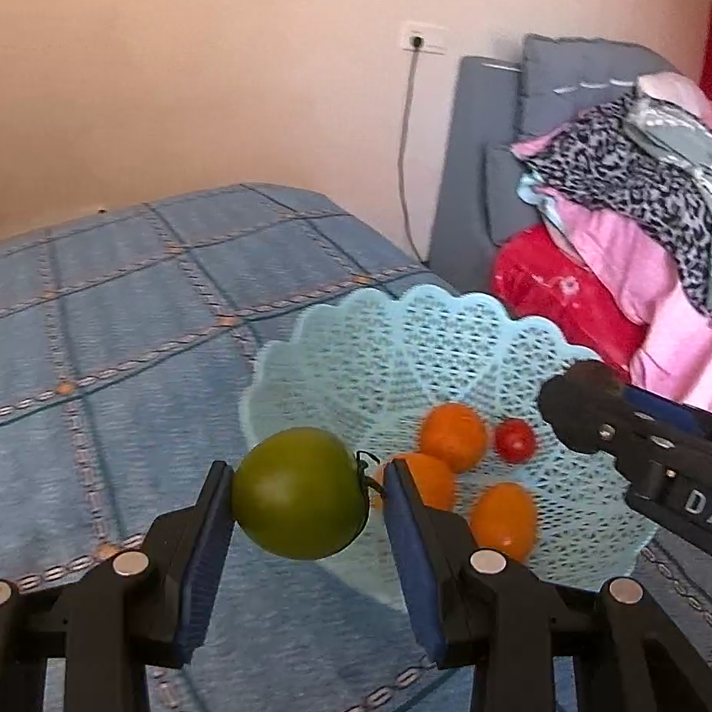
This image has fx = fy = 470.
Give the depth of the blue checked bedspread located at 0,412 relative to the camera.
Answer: 26.9 centimetres, roughly.
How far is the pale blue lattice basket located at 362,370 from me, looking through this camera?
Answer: Roughly 28.8 centimetres.
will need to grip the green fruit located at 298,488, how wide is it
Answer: Somewhere near 3.3 centimetres.
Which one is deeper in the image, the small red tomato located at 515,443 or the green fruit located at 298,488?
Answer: The farther one is the small red tomato.
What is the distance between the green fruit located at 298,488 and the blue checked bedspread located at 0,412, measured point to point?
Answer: Best guess: 26.5 centimetres.
